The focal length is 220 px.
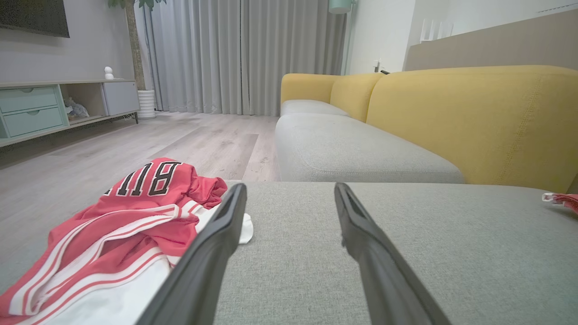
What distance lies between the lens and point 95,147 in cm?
173.4

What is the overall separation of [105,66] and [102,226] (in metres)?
3.13

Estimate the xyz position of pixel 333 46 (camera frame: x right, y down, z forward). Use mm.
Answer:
(681, -1927, 3357)

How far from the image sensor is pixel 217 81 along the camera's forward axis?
3447mm

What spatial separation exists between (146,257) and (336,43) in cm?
383.5

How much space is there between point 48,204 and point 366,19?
3.17m

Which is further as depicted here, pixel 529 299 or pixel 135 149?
pixel 135 149

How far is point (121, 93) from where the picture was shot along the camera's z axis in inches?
88.74

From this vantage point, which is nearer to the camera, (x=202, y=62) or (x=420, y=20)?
(x=420, y=20)

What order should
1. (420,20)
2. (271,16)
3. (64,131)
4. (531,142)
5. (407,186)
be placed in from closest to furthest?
(407,186) < (531,142) < (420,20) < (64,131) < (271,16)

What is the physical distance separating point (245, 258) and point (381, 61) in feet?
7.82

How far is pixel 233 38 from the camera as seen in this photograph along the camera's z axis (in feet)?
10.65

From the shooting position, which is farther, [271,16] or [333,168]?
[271,16]

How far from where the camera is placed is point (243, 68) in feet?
11.16

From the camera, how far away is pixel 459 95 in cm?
81.1

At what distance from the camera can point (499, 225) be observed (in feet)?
1.07

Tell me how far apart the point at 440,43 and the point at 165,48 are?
3.53 m

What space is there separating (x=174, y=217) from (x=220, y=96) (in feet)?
12.03

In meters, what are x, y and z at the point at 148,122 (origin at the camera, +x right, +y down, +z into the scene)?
(-1.747, -0.626, 2.718)

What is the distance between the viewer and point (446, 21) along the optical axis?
1.58 metres

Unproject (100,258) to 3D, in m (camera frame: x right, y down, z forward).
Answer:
(-0.188, 0.086, 0.212)

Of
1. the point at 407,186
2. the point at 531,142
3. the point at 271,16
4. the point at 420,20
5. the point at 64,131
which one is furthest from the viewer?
the point at 271,16

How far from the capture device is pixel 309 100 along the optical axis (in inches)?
104.55
